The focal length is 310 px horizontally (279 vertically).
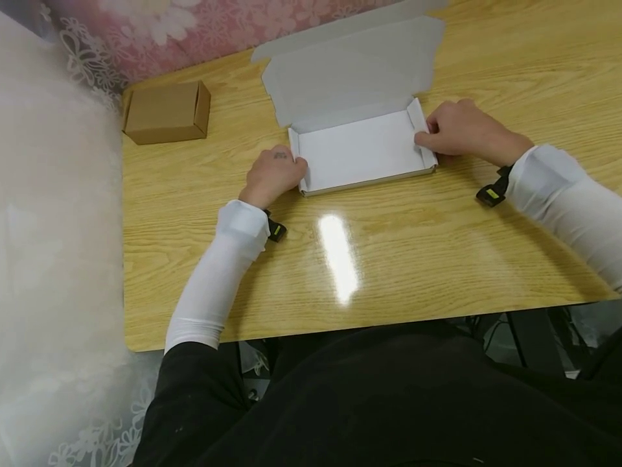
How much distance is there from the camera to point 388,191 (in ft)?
1.647

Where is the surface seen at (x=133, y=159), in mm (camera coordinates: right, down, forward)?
(-353, -164, 588)

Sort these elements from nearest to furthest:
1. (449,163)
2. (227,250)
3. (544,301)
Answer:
(227,250) < (544,301) < (449,163)

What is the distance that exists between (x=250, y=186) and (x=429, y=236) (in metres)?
0.272

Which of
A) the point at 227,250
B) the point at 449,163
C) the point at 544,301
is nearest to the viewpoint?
the point at 227,250

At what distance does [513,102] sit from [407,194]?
221mm

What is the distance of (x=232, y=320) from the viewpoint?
48.5cm

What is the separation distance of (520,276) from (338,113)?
0.373 meters

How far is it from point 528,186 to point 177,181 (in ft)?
1.736

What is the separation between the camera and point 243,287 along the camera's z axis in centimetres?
49.7

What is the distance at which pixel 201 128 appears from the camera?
563 mm

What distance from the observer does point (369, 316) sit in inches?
18.09

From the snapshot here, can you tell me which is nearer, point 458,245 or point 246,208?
point 246,208

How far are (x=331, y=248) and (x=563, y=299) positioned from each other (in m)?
0.303

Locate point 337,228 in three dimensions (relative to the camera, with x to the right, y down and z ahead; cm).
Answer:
(4.0, -0.9, 49.6)

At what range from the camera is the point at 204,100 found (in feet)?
1.854

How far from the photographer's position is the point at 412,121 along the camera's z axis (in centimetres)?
51.5

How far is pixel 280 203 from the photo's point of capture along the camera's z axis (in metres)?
0.519

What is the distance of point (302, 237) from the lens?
0.502m

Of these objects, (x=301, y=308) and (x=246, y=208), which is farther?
(x=301, y=308)

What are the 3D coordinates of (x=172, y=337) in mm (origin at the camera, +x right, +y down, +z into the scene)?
(-173, 144, 374)

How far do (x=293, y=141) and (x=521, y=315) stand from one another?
19.21 inches
